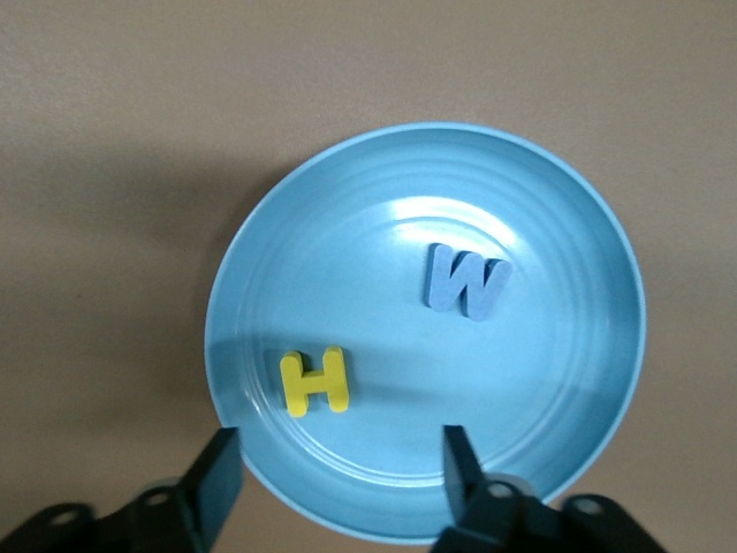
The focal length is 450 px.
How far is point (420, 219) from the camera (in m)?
0.205
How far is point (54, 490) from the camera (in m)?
0.222
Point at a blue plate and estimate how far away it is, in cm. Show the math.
Position in the image: (326, 267)
Edges: (215, 401), (633, 255)
Size in pixels = sqrt((633 - 215)^2 + (401 - 255)^2) = 443 px
True size: about 19.4 cm
Distance from the camera = focal length * true size / size in pixels = 450 * 19.4 / 443 = 19.7 cm
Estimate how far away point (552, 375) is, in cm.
22.3
